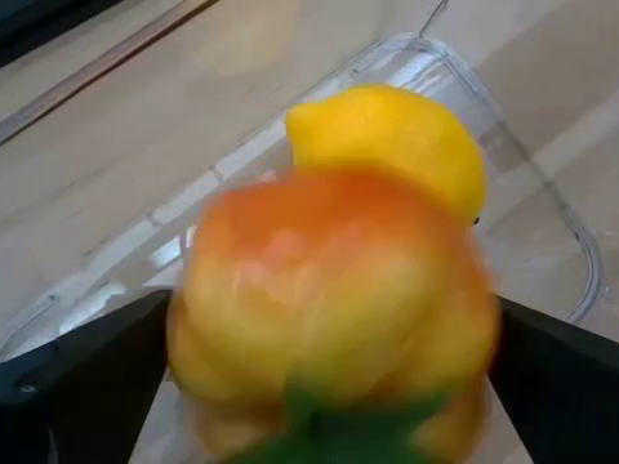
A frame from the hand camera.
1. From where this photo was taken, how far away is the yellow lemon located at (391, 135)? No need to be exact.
12 cm, roughly.
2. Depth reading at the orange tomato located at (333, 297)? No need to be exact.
Maybe 8 cm.
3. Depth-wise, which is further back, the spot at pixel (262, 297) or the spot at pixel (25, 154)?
Probably the spot at pixel (25, 154).
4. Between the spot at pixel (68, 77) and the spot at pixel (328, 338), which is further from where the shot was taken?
The spot at pixel (68, 77) is the more distant one.
